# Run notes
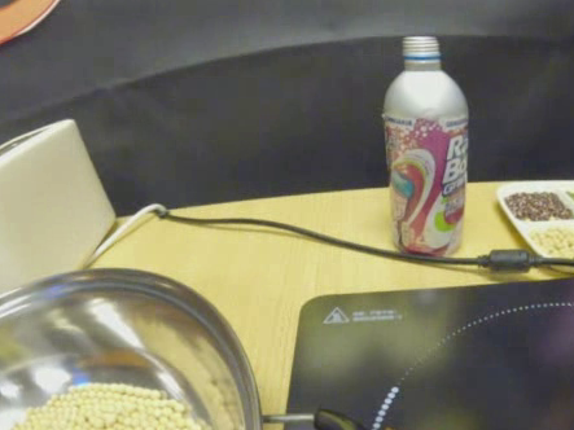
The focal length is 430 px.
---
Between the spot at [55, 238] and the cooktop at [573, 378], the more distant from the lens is the spot at [55, 238].
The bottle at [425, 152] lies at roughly 29 centimetres from the camera.
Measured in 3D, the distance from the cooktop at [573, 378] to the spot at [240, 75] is 53 centimetres.
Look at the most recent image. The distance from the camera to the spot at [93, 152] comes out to 57 centimetres.
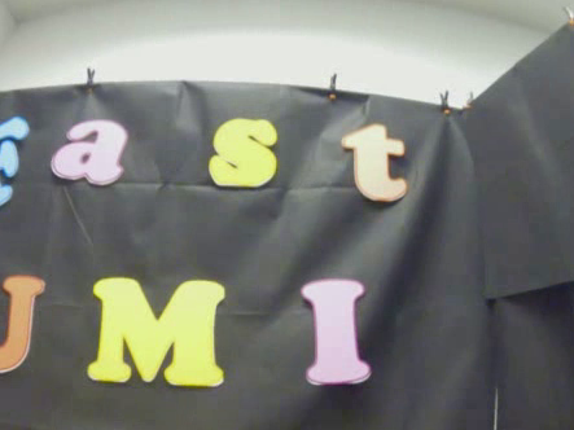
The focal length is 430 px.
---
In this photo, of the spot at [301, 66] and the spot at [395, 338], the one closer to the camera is the spot at [395, 338].
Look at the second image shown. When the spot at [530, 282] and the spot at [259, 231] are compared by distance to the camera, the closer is the spot at [530, 282].
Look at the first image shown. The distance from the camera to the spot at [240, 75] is 53 centimetres.
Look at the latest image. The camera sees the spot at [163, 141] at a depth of 128 centimetres.
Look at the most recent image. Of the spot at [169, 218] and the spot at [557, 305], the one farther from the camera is the spot at [169, 218].
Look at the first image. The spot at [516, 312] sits 19 centimetres from the camera.
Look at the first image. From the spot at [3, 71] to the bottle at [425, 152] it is 62 centimetres.
